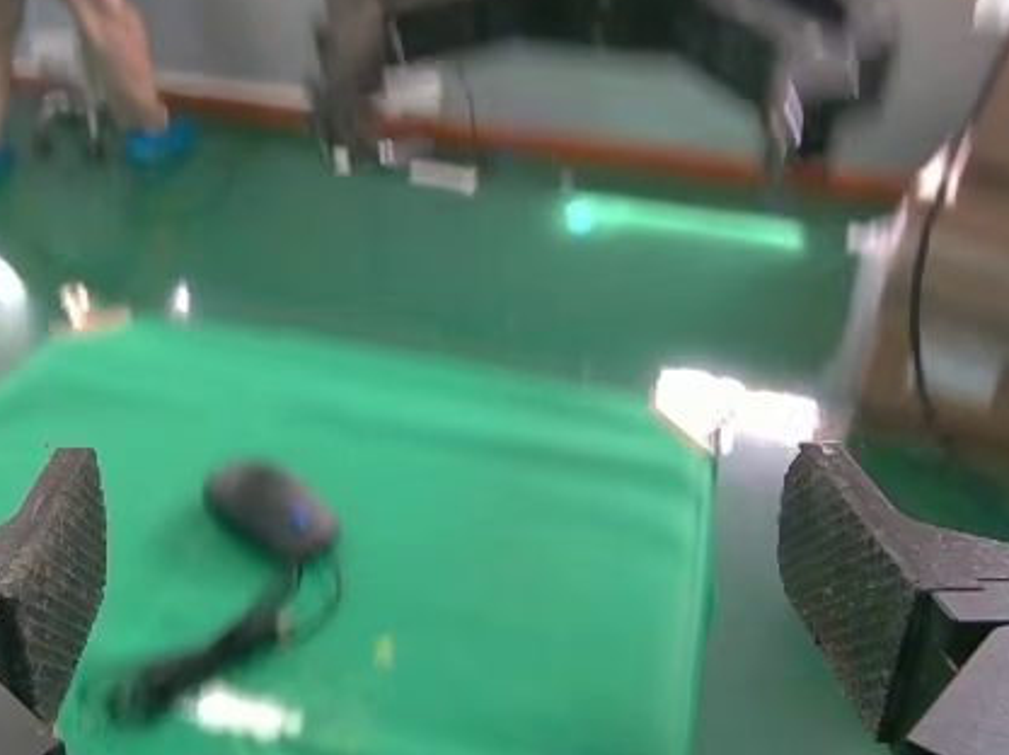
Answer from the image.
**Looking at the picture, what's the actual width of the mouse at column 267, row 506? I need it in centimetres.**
5.4cm

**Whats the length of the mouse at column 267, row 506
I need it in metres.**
0.096m

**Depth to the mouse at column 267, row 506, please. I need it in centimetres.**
70.6cm

